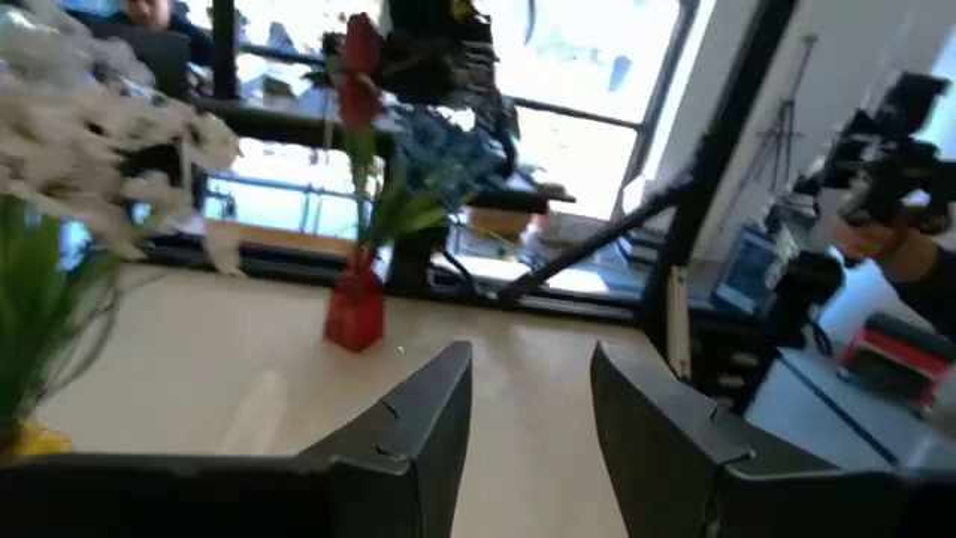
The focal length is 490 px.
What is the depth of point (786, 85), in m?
3.04
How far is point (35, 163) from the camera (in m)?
0.17
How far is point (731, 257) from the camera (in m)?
2.94
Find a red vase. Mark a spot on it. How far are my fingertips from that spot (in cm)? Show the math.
Where the fingertips would meet: pixel (527, 358), depth ≈ 11.0 cm
Red vase: pixel (356, 305), depth ≈ 52.0 cm
Forward = object depth - fingertip depth = 52.0 - 11.0 = 41.0 cm
Right of the fingertips ≈ -14.6 cm
Down from the fingertips ≈ 1.5 cm
Distance = √(forward² + right² + down²) = √(41.0² + (-14.6)² + 1.5²) = 43.5 cm
